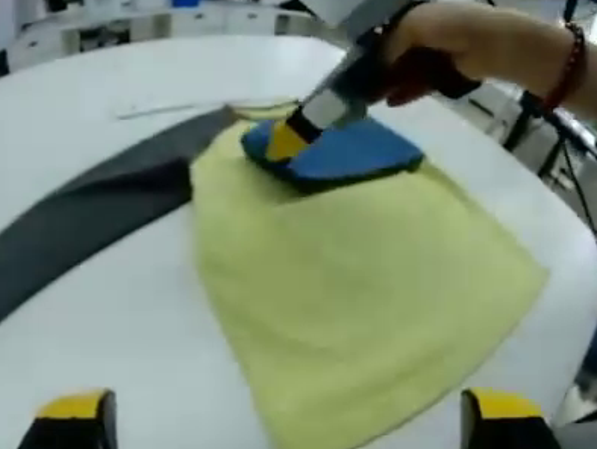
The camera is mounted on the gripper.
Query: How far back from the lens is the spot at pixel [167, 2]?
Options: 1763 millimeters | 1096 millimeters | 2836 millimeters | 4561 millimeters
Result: 1763 millimeters
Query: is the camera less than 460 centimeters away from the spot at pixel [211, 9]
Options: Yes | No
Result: Yes
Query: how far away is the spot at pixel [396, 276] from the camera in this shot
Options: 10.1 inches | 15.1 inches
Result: 10.1 inches
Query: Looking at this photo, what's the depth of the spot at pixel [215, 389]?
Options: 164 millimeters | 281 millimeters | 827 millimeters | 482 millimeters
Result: 164 millimeters
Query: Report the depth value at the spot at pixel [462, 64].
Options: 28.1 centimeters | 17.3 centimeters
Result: 17.3 centimeters
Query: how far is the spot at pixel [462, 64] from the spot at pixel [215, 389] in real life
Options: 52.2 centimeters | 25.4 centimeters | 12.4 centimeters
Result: 25.4 centimeters
